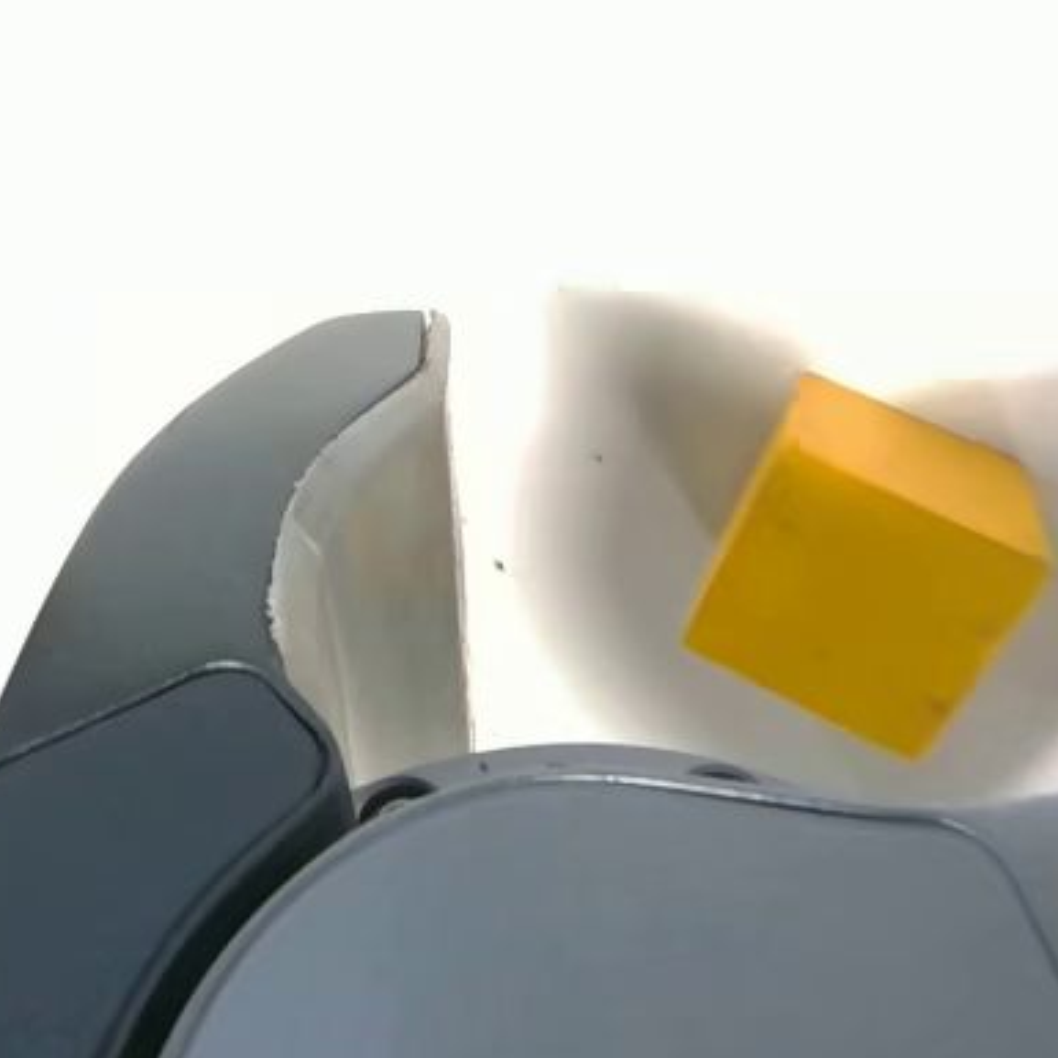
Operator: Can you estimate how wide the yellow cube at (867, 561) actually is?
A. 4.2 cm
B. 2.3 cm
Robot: A
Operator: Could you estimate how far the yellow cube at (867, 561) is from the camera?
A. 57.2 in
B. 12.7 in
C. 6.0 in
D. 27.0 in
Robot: C
